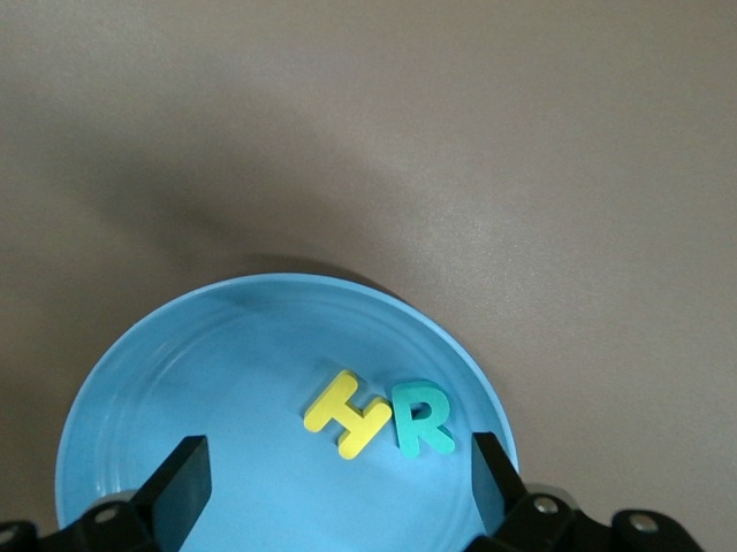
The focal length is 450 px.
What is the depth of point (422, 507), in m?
0.214
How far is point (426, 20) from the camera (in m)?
0.188
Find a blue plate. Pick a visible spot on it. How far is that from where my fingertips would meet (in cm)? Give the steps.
Where the fingertips would meet: at (341, 439), depth ≈ 16.4 cm
Blue plate: at (228, 365), depth ≈ 20.1 cm
Forward = object depth − fingertip depth = 20.1 − 16.4 = 3.7 cm
Right of the fingertips ≈ -5.4 cm
Down from the fingertips ≈ -2.0 cm
Distance = √(forward² + right² + down²) = √(3.7² + (-5.4)² + (-2.0)²) = 6.8 cm
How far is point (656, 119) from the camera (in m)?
0.197
